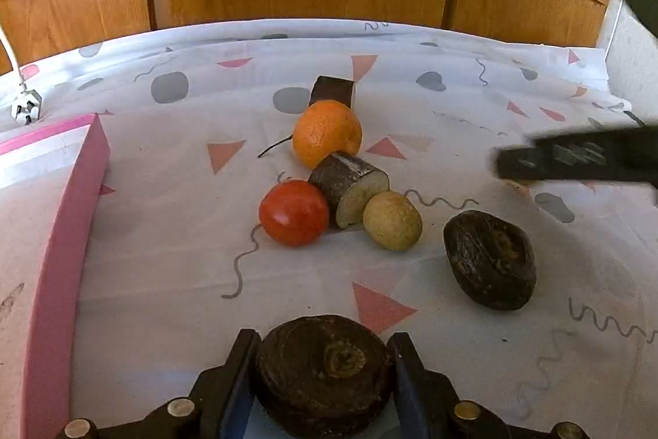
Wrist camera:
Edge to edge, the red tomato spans 2.9 cm.
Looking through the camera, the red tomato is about 14.5 cm away.
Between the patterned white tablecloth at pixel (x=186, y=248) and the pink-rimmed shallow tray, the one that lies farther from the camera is the patterned white tablecloth.
